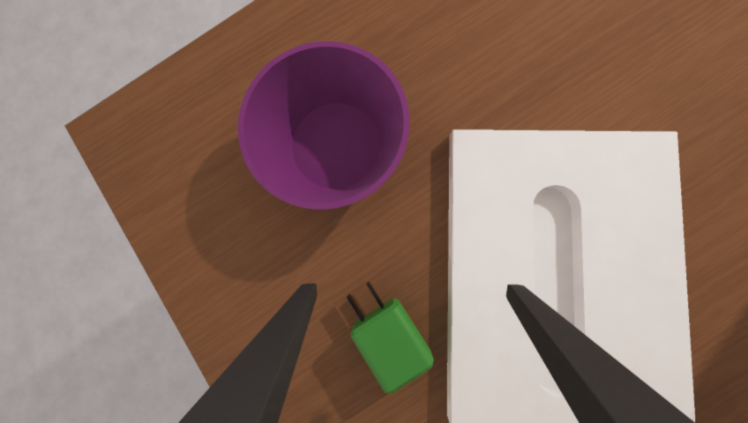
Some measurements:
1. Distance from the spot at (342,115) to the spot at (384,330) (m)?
0.126
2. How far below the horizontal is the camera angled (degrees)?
84
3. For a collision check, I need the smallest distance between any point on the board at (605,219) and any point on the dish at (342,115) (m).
0.033
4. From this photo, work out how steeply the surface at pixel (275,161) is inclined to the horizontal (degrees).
68
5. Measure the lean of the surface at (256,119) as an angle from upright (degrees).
19
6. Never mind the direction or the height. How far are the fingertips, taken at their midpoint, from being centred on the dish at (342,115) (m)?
0.086
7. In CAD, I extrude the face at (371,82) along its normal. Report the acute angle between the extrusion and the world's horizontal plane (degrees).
20
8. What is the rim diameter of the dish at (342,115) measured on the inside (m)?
0.080
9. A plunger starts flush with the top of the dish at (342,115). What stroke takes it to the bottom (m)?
0.036
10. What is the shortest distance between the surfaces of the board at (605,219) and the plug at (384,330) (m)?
0.010
